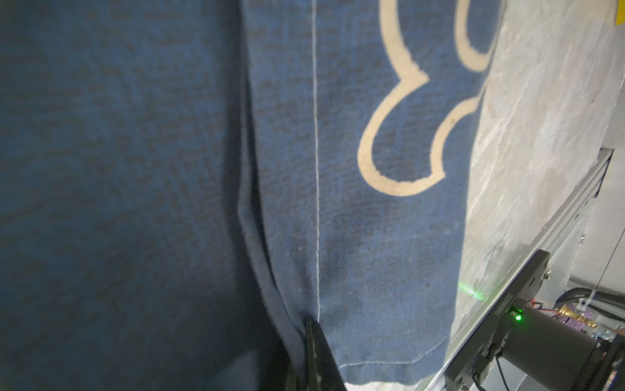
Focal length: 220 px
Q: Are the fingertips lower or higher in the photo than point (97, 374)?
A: higher
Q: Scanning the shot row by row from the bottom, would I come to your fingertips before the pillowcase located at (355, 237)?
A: yes
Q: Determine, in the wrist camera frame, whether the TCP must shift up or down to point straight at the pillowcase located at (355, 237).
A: up
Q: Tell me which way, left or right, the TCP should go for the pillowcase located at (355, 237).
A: right
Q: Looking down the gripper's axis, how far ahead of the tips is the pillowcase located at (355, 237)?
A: 0.007 meters
